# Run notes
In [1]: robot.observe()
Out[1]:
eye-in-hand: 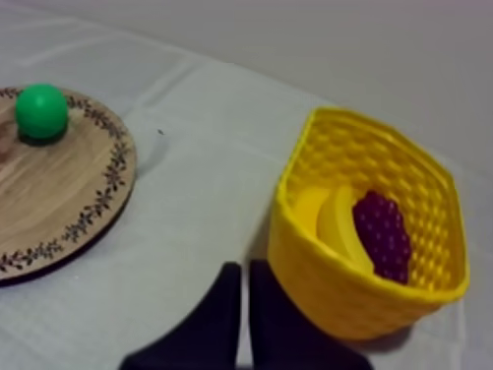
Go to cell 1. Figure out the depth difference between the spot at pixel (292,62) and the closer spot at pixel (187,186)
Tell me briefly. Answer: My estimate is 22.3 cm.
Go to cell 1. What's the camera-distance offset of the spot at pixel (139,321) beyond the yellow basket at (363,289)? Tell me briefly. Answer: By about 4.0 cm.
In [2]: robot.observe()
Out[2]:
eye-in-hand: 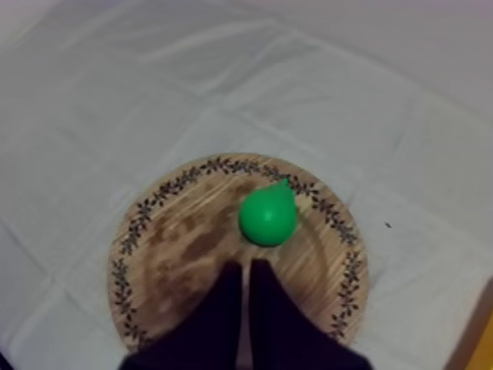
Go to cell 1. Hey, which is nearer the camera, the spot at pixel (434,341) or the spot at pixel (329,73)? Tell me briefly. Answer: Pretty sure it's the spot at pixel (434,341).
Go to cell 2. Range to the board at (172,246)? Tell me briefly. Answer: Close to 45.4 cm.
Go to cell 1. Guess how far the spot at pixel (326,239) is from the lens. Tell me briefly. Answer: It's about 38.3 cm away.
